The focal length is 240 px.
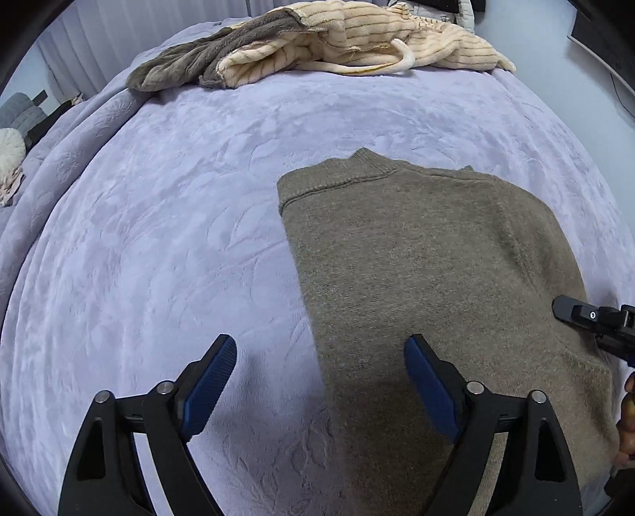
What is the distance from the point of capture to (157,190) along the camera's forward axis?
0.20 m

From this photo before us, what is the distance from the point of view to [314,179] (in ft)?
0.54

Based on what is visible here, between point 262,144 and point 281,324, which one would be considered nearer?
point 281,324

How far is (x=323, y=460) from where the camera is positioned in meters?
0.12

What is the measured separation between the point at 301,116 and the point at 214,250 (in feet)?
0.50

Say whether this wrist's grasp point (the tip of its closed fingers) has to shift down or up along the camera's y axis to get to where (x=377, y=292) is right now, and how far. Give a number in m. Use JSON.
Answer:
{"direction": "up", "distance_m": 0.023}

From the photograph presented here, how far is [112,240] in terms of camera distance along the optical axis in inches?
7.08

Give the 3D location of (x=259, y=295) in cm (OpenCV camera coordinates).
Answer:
(-3.9, 1.6, 15.6)

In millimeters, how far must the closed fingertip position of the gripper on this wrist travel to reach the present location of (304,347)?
19

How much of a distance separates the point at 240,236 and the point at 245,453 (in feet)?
0.48

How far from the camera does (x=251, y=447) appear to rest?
0.378 feet

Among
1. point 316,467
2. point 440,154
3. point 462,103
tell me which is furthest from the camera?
point 462,103

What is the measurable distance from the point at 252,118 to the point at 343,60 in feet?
0.69

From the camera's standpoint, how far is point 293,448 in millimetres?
117

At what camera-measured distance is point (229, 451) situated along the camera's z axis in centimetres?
11.4

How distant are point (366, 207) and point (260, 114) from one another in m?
0.17

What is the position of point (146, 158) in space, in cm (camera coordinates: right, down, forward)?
(-21.1, -13.7, 22.1)

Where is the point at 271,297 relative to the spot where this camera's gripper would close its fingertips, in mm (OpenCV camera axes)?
(-31, -17, 25)

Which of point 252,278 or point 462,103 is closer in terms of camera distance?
point 252,278

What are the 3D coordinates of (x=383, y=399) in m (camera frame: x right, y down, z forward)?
(0.033, 0.066, 0.110)

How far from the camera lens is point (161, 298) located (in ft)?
0.53

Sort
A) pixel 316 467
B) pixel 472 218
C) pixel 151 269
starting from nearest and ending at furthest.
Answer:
pixel 316 467 → pixel 472 218 → pixel 151 269

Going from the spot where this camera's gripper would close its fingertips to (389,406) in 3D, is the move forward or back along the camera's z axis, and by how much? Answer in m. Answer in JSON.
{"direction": "back", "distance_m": 0.022}

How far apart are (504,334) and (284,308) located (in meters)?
0.14

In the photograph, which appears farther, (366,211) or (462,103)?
(462,103)

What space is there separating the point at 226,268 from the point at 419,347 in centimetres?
13.3

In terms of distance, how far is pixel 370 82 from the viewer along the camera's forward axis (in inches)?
9.66
